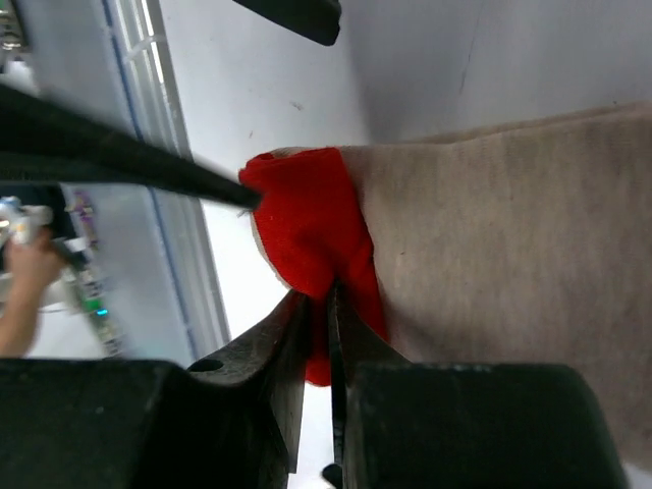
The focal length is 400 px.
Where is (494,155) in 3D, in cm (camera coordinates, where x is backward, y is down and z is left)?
(-10.1, -2.2, -4.0)

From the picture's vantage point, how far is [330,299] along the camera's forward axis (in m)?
0.130

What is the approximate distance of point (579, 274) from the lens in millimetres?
93

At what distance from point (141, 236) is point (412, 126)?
0.335 m

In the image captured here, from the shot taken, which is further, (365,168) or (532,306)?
(365,168)

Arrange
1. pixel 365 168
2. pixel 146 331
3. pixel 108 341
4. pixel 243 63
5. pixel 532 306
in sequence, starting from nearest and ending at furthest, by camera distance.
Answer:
1. pixel 532 306
2. pixel 365 168
3. pixel 243 63
4. pixel 146 331
5. pixel 108 341

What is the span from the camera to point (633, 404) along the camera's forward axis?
9.1cm

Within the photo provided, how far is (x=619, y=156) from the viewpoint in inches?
3.16

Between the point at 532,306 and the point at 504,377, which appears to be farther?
the point at 532,306

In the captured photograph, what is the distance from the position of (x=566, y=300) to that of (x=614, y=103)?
4.5 centimetres

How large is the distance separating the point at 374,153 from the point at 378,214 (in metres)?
0.019

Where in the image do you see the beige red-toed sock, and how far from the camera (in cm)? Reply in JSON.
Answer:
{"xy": [489, 235], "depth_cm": 10.7}

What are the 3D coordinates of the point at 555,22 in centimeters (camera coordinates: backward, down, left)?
(-8.6, -4.7, -4.8)

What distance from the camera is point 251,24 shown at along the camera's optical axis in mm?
166

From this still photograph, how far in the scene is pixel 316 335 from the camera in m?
0.135

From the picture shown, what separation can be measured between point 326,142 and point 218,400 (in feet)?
0.397

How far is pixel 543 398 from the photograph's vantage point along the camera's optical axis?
0.107 ft

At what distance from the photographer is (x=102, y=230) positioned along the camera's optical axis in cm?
52.5
